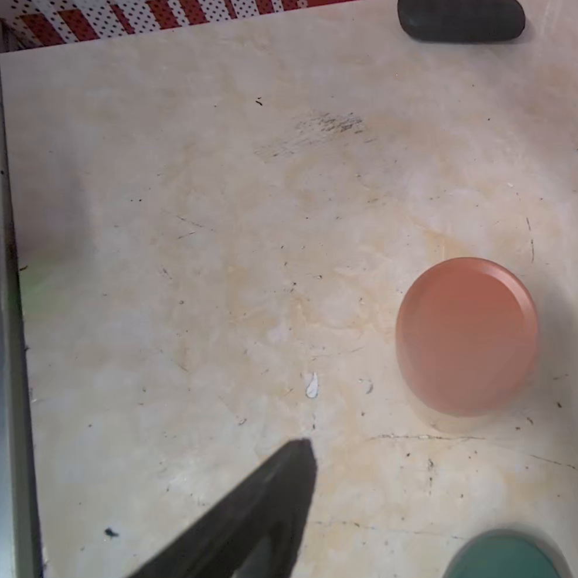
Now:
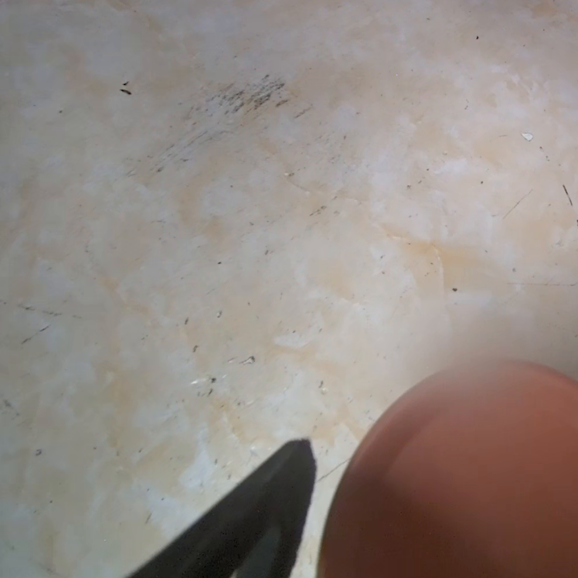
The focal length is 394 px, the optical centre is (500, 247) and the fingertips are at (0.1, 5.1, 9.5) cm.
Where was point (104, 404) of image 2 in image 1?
[225, 284]
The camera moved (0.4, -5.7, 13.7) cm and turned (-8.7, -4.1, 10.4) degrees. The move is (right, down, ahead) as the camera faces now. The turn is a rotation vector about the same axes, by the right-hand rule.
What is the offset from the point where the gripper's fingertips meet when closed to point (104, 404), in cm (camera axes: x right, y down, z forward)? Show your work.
In image 1: (225, 284)
Lens distortion: small
With the camera's turn undone = (225, 284) rotated by (8.7, 4.1, -10.4) degrees = (273, 268)
Parallax in x = 273 − 104 = 169 px
Pixels from centre = 273 − 500 = -227 px
Depth = (focal length × move right − pixels from centre × move ahead) / parallax = (394 × 0.4 − (-227) × 13.7) / 169 = (157.6 − (-3109.9)) / 169 = 3267.5 / 169 = 19.3 cm
Right of the camera ≈ -19.5 cm
Down from the camera ≈ 7.2 cm
Offset = (right, down, depth) − fingertips = (-19.5, 7.2, 19.3) − (0.1, 5.1, 9.5) = (-19.6, 2.1, 9.8) cm
Would closing now pinch that exact spot? no
